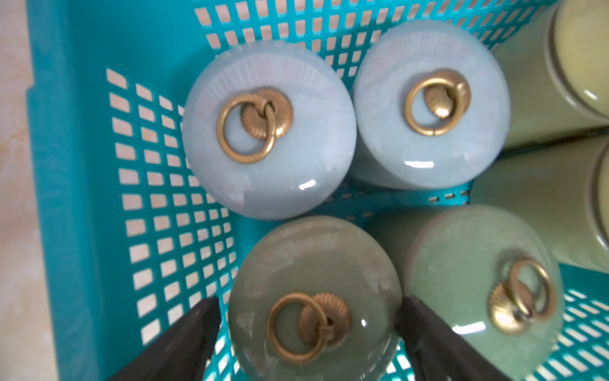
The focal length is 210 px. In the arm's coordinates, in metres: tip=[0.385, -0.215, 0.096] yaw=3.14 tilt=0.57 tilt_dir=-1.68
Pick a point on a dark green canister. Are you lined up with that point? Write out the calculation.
Dark green canister: pixel (312, 297)
Where the gripper would land: (307, 309)
Gap right in the picture ≈ 0.001 m
Gap up in the picture ≈ 0.010 m
Picture right, in the arm's axes = (cos(yaw), sin(yaw)) = (cos(3.14), sin(3.14)) = (-1.000, 0.002)
Picture up, in the arm's axes = (-sin(yaw), cos(yaw)) = (-0.002, -1.000)
Move = gap right × picture right + gap up × picture up = 0.001 × (-1.000, 0.002) + 0.010 × (-0.002, -1.000) = (-0.001, -0.010) m
Target = tip + move = (0.385, -0.215) + (-0.001, -0.010) = (0.384, -0.225) m
Distance to move = √((-0.001)² + (-0.010)²) = 0.010 m
Lined up (within 0.02 m)? 0.010 < 0.02, so yes
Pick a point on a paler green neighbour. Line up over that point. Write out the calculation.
Paler green neighbour: pixel (484, 290)
Where the gripper would land: (307, 309)
Gap right in the picture ≈ 0.079 m
Gap up in the picture ≈ 0.007 m
Picture right, in the arm's axes = (cos(yaw), sin(yaw)) = (cos(3.14), sin(3.14)) = (-1.000, 0.002)
Picture up, in the arm's axes = (-sin(yaw), cos(yaw)) = (-0.002, -1.000)
Move = gap right × picture right + gap up × picture up = 0.079 × (-1.000, 0.002) + 0.007 × (-0.002, -1.000) = (-0.079, -0.007) m
Target = tip + move = (0.385, -0.215) + (-0.079, -0.007) = (0.306, -0.222) m
Distance to move = √((-0.079)² + (-0.007)²) = 0.079 m
Lined up to begin with (within 0.02 m)? 0.079 ≥ 0.02, so no
